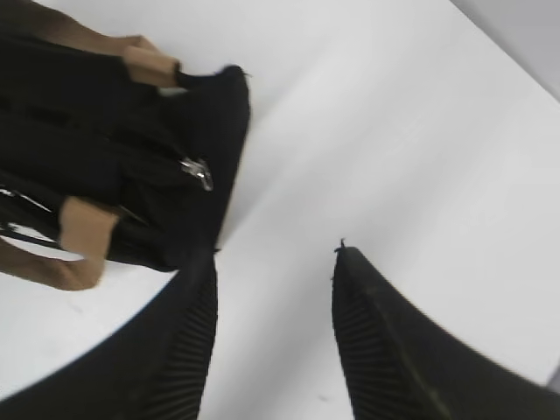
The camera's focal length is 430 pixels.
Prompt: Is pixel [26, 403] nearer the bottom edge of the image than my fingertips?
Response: yes

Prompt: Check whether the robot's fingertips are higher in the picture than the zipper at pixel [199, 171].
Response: no

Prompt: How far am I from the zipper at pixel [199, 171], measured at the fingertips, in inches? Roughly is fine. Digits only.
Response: 9

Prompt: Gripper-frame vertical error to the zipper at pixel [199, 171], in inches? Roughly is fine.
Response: down by 2

